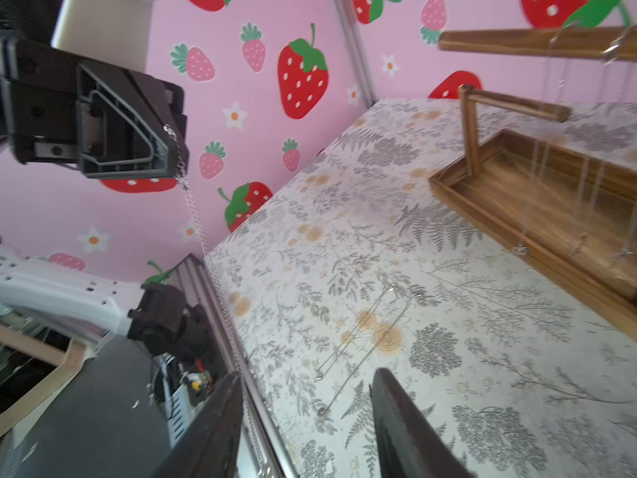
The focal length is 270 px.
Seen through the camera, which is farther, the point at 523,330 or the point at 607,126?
the point at 607,126

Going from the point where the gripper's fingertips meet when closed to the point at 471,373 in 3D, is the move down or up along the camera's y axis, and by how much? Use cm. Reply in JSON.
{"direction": "down", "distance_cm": 9.0}

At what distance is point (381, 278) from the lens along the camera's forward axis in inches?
17.20

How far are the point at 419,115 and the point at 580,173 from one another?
37.2cm

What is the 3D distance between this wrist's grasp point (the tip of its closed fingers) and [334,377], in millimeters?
303

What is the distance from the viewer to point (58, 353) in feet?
1.967

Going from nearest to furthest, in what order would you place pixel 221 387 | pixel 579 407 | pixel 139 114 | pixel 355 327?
pixel 221 387, pixel 139 114, pixel 579 407, pixel 355 327

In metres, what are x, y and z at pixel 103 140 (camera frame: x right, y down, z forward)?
(-0.135, -0.058, 0.159)

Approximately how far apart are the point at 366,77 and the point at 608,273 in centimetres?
74.8

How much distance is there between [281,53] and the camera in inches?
27.24

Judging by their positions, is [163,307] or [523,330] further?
[163,307]

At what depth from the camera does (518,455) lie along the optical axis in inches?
10.15

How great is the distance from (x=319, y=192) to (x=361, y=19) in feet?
1.565

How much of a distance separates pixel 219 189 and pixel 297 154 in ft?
0.854

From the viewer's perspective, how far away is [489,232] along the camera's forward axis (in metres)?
0.396

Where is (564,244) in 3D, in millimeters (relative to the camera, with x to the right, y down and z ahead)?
(309, 6, 353)

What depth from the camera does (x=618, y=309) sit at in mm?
272

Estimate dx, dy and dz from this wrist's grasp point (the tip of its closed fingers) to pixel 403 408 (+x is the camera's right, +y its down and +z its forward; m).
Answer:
(0.028, -0.005, -0.019)

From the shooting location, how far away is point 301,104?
0.772 meters

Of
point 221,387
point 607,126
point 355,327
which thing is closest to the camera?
point 221,387

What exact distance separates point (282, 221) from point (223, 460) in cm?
58.9

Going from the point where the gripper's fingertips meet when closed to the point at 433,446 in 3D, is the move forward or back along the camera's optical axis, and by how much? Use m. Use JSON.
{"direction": "back", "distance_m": 0.031}

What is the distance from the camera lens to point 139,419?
0.456 meters

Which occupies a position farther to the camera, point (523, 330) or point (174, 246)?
point (174, 246)

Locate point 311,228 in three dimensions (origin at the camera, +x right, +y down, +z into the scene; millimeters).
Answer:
(-17, -22, 592)

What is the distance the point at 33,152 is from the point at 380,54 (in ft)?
2.719

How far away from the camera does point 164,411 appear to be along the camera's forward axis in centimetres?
44.5
